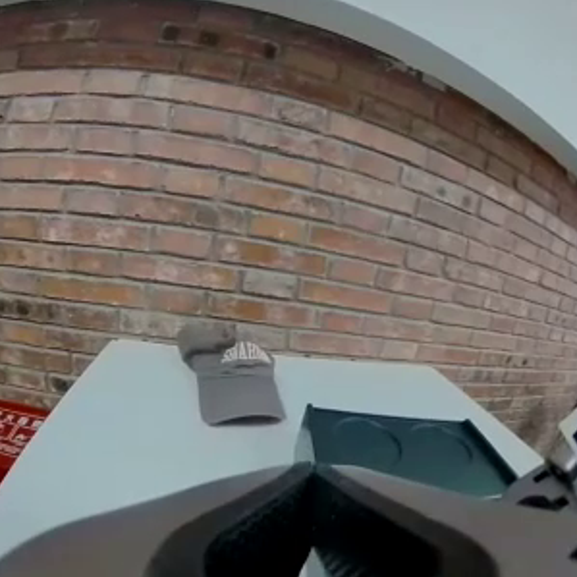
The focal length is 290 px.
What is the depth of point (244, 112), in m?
0.476
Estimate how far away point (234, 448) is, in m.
0.360
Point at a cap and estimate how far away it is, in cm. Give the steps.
Position in the image: (234, 369)
Edges: (197, 379), (273, 363)
Apparent span = √((273 − 197)² + (379 − 363)²) = 78 px
True span ≈ 12.3 cm
Distance = focal length × true span / apparent span = 290 × 12.3 / 78 = 45.7 cm
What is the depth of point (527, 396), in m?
1.011
